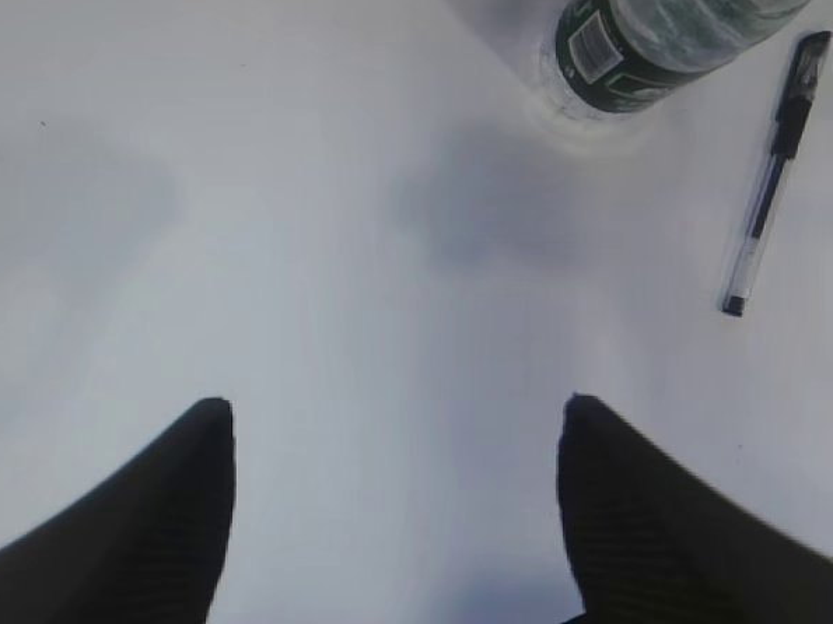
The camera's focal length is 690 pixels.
The pen @ column 797, row 100 is not as close as the bottle @ column 660, row 18 to which side edge of the photo, left or right?
Answer:
Left.
If you sort the pen @ column 797, row 100 and the bottle @ column 660, row 18 by negative x ascending, which is at index 0, the bottle @ column 660, row 18 or the pen @ column 797, row 100?
Answer:
The pen.
Adding atmospheric haze in post, where far objects fade toward gray, which of the pen @ column 797, row 100 or the bottle @ column 660, row 18 would keep more of its original color?
Answer:
The bottle.
Does the pen @ column 797, row 100 fall short of being as far from the camera as the bottle @ column 660, row 18?
Answer:
No.
